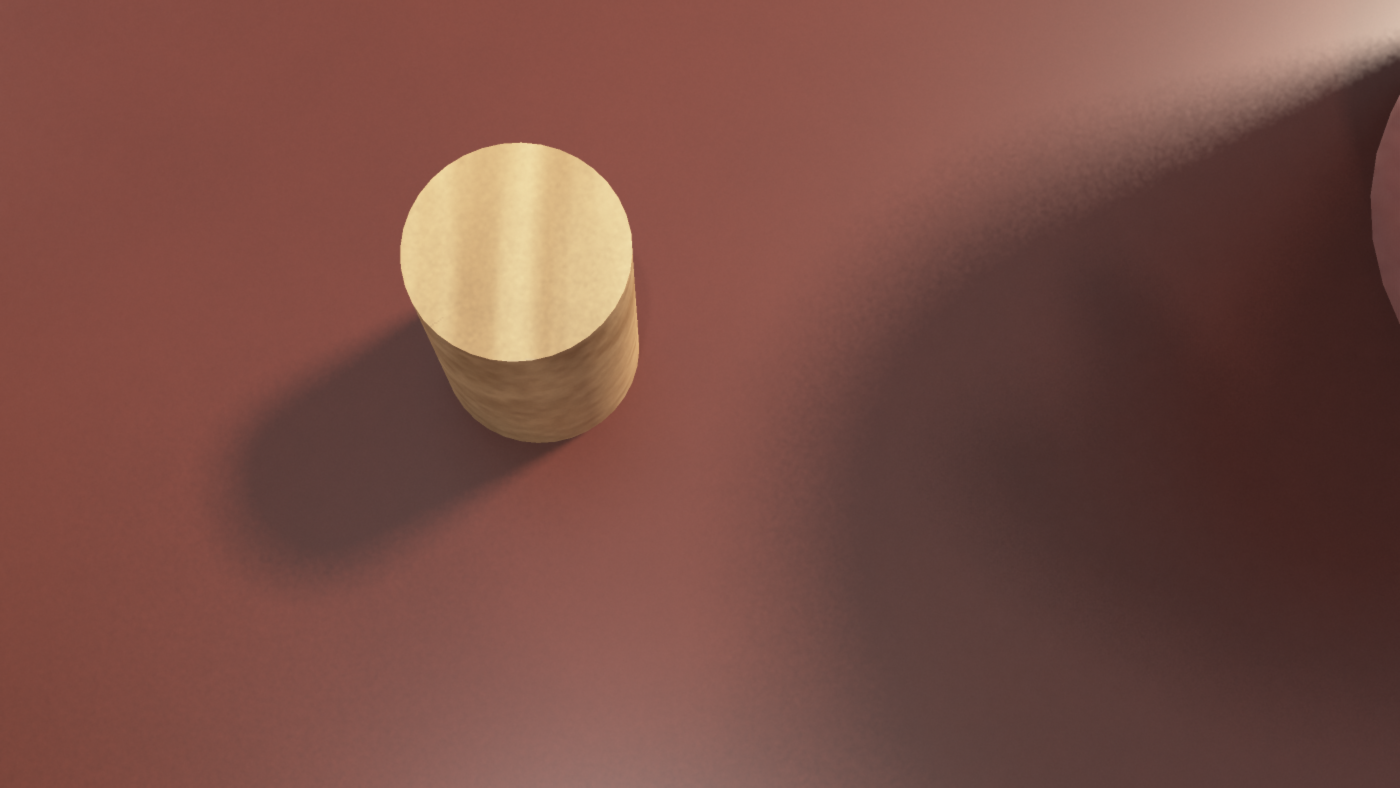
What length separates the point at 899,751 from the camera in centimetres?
22.6

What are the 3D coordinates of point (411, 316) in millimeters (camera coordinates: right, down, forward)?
(-40, -11, 240)

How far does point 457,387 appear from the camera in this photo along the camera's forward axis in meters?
0.224

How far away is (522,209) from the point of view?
0.664 feet

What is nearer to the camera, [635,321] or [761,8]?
[635,321]

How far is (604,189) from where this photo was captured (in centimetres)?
20.3

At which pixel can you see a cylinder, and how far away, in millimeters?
(525, 289), 200 millimeters

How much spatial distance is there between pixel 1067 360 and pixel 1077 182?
0.026 metres

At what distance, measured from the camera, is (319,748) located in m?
0.225

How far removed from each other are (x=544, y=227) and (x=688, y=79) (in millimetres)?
57

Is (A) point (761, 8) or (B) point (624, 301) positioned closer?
(B) point (624, 301)

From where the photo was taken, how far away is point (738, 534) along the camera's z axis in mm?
233

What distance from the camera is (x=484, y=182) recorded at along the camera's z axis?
203 mm

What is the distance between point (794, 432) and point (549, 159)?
55mm

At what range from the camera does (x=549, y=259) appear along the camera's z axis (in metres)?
0.201

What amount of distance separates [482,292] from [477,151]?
0.017 meters

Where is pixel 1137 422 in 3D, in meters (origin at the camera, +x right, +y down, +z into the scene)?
(0.060, 0.004, 0.238)
